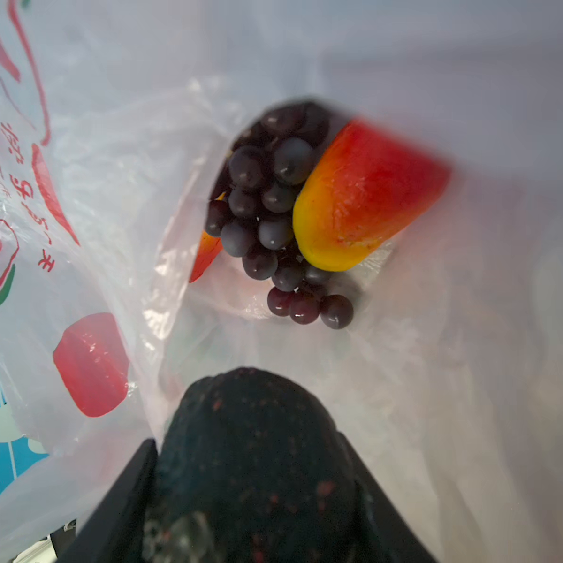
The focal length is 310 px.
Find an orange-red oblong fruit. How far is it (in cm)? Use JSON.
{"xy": [376, 182], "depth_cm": 11.8}
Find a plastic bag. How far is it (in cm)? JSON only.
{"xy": [532, 388], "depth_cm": 12.8}
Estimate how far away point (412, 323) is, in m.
0.160
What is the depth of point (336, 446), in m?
0.075
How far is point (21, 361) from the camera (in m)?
0.204
